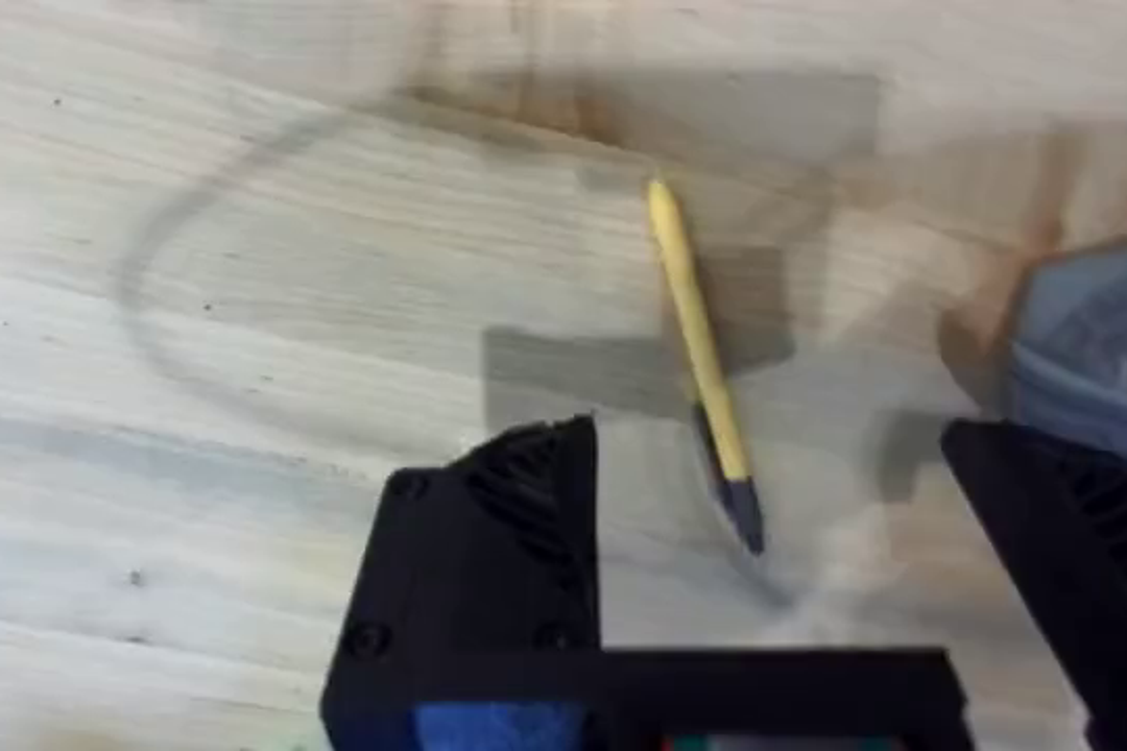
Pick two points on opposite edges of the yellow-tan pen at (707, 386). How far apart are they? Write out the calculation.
Physical size ~ 14.8 cm
Edge pixels: (652, 180), (752, 551)
Size in pixels = sqrt((752 - 652)**2 + (551 - 180)**2) = 384 px
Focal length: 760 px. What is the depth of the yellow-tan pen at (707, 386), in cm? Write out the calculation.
Distance = focal length * physical size / size in pixels = 760 * 14.8 / 384 = 29.3 cm
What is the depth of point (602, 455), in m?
0.292
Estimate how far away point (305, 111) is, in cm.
25.6
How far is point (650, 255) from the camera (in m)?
0.274
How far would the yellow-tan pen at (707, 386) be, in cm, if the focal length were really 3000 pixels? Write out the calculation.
Distance = focal length * physical size / size in pixels = 3000 * 14.8 / 384 = 115.6 cm
